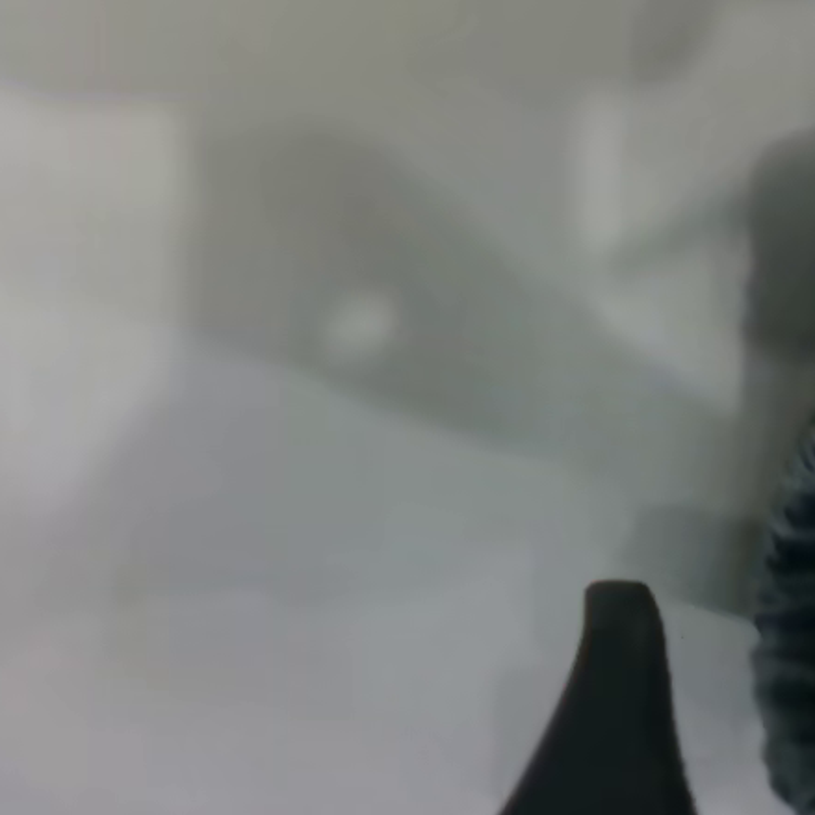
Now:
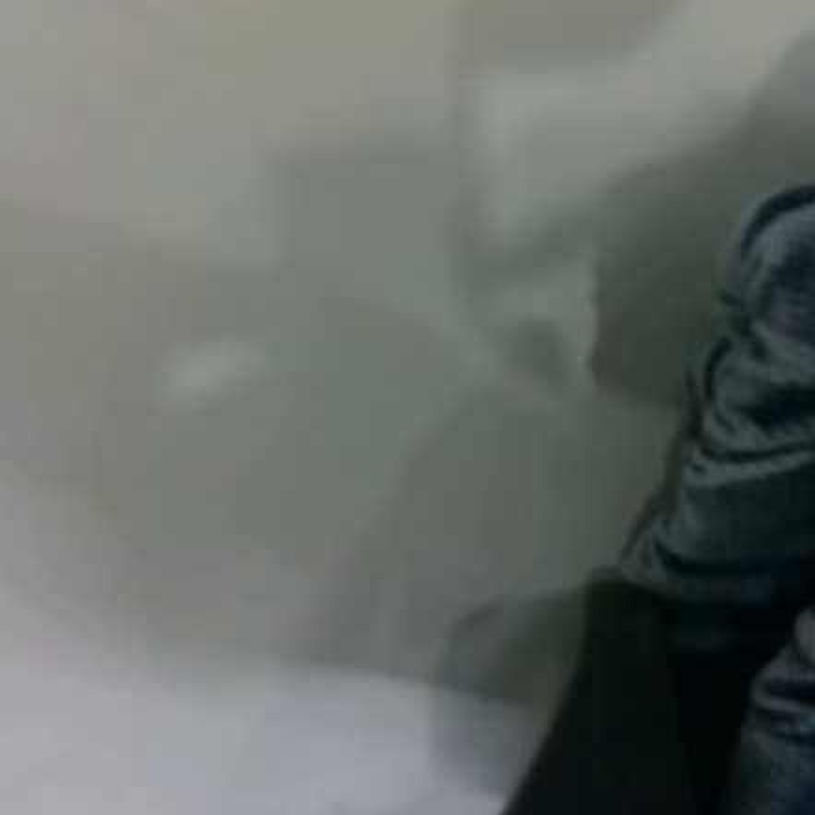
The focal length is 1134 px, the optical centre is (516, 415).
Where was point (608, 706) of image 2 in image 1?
on the gripper
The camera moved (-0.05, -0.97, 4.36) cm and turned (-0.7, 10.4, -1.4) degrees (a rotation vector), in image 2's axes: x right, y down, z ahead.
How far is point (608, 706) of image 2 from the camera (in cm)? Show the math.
Match in image 1: it moves with the camera, so can't triangulate
Depth by eye ≈ 9.8 cm
